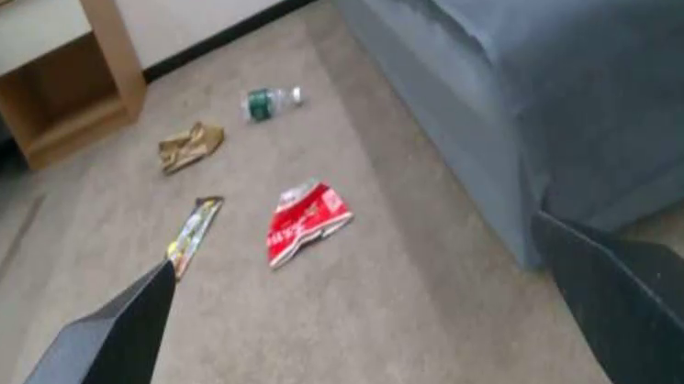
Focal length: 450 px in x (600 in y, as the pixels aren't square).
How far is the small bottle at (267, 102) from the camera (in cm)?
121.7
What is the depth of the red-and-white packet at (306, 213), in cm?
79.7
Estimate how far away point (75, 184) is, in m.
1.376
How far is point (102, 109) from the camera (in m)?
1.594
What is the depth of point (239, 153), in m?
1.161
